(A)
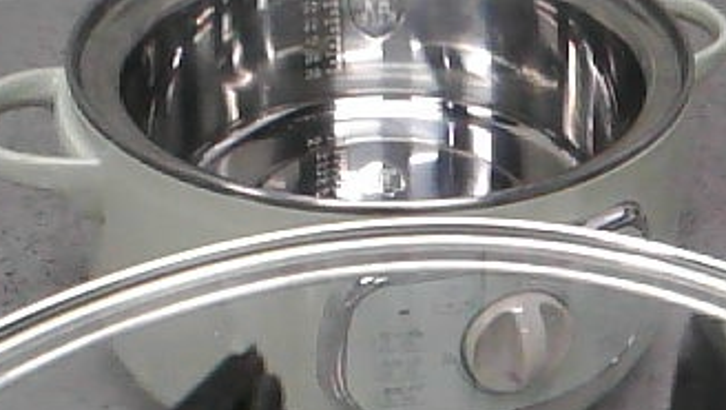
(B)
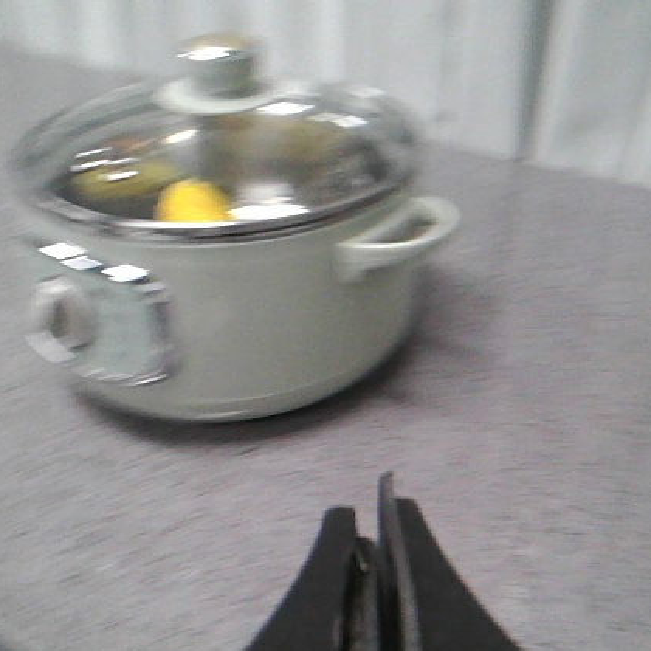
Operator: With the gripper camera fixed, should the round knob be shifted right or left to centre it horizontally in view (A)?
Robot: left
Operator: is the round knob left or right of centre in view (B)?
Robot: left
